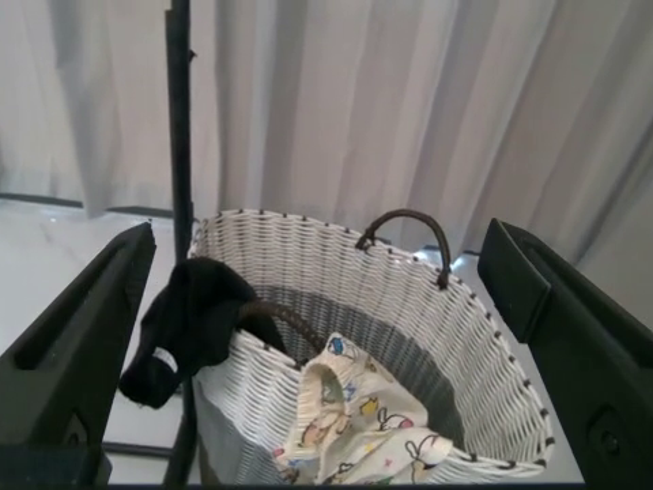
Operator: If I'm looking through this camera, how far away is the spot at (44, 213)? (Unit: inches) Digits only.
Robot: 53.1
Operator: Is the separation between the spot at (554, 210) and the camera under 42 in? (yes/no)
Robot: No
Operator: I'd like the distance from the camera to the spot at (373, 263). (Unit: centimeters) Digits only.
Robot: 69.6
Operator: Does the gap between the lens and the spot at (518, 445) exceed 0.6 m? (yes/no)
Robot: No
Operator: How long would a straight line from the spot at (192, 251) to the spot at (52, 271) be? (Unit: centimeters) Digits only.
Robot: 80.9
